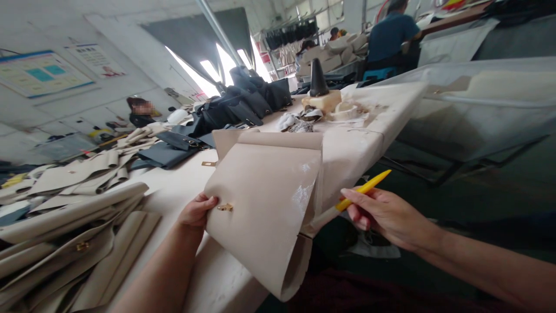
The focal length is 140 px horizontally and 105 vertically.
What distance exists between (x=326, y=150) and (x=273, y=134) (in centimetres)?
17.5

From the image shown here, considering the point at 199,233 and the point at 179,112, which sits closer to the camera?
the point at 199,233

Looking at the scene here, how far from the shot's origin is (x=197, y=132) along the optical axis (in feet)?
2.899

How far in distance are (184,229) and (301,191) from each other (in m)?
0.236

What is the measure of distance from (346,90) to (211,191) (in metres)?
0.736

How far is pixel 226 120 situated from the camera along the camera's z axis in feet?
3.042

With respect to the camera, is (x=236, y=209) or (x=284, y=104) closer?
(x=236, y=209)

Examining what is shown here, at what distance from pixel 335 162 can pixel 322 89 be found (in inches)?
14.28

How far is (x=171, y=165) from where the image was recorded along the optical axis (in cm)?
64.1

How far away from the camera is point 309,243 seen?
8.38 inches

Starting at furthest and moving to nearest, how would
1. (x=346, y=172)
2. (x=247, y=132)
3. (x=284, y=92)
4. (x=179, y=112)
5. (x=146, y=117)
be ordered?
(x=146, y=117) → (x=179, y=112) → (x=284, y=92) → (x=247, y=132) → (x=346, y=172)

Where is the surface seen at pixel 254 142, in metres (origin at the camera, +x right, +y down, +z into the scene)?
(-0.059, -0.046, 0.309)

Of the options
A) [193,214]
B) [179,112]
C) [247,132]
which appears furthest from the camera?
[179,112]

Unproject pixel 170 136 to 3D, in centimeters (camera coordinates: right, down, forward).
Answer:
(-56.1, -14.8, 70.5)

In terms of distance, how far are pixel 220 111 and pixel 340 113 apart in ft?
2.271

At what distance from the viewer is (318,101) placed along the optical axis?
1.662 ft

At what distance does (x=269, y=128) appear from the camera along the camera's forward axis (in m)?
0.698

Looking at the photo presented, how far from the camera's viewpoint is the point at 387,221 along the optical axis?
16.5 centimetres

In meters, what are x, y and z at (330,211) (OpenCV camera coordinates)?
(0.075, 0.106, 0.208)

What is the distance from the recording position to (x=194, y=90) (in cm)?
415.4

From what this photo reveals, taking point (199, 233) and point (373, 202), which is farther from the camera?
point (199, 233)

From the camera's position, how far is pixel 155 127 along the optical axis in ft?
5.152

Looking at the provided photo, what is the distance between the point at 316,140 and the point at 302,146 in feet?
0.113
